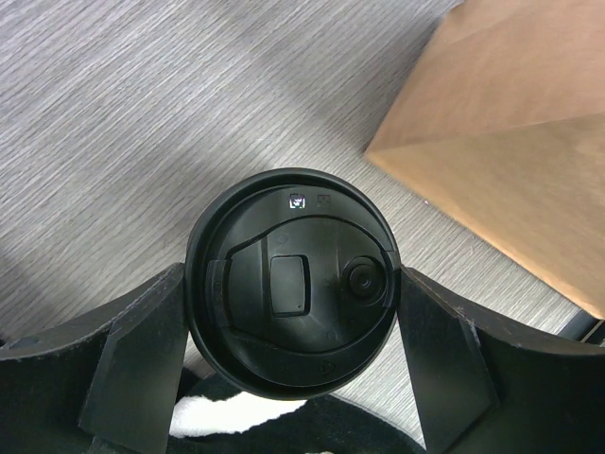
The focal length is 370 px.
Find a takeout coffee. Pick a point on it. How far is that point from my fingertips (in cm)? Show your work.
Where the fingertips would meet: at (295, 274), depth ≈ 14.9 cm
Takeout coffee: at (293, 285), depth ≈ 13.0 cm
Ahead = object depth - fingertip depth = 13.0 - 14.9 = -1.9 cm
Right of the fingertips ≈ 0.0 cm
Down from the fingertips ≈ 0.1 cm
Straight-line distance = √(ahead² + right² + down²) = √((-1.9)² + 0.0² + 0.1²) = 1.9 cm
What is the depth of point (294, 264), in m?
0.131
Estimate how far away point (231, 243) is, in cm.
12.8
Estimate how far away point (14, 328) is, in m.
0.218
